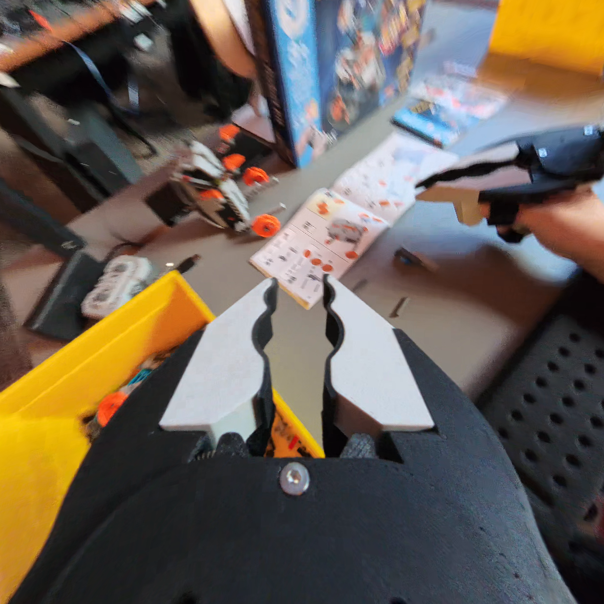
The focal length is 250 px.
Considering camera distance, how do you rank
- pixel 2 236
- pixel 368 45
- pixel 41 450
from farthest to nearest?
pixel 2 236, pixel 368 45, pixel 41 450

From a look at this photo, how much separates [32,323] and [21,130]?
1.418 m

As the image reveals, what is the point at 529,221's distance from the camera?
0.876 feet

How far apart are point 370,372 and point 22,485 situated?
31.7cm

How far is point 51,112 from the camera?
4.848 feet

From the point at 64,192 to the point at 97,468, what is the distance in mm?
1937

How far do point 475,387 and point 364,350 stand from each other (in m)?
0.258

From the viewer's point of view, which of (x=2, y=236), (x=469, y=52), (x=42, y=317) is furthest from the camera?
(x=2, y=236)

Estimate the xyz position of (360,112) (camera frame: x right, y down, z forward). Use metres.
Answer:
(0.110, -0.359, 0.480)

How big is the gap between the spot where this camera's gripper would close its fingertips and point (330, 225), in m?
0.254

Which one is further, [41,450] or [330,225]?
[330,225]

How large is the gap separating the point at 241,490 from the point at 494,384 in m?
0.302

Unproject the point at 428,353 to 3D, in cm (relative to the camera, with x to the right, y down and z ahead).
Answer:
(14.7, 5.9, 29.3)

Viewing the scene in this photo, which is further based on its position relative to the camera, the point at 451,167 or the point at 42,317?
the point at 42,317

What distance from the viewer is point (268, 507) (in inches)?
1.82

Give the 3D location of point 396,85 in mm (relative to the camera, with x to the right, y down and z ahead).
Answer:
(188, -430, 503)

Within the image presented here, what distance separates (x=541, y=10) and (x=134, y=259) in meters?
0.838

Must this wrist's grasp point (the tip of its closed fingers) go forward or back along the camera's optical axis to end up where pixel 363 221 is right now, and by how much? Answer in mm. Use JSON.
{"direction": "forward", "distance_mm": 218}

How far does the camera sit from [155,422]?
0.064 metres

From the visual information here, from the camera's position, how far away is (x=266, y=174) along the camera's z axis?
47.5cm

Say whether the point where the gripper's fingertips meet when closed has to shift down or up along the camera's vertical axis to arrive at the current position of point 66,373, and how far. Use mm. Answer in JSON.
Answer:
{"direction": "down", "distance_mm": 86}

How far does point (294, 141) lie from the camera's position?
42.4cm

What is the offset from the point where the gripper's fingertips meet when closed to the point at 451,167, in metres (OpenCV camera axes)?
(0.171, -0.139, 0.136)

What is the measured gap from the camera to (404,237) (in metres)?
0.370

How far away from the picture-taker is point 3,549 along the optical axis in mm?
178

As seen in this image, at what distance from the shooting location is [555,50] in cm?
48.3

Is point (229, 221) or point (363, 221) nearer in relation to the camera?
point (363, 221)
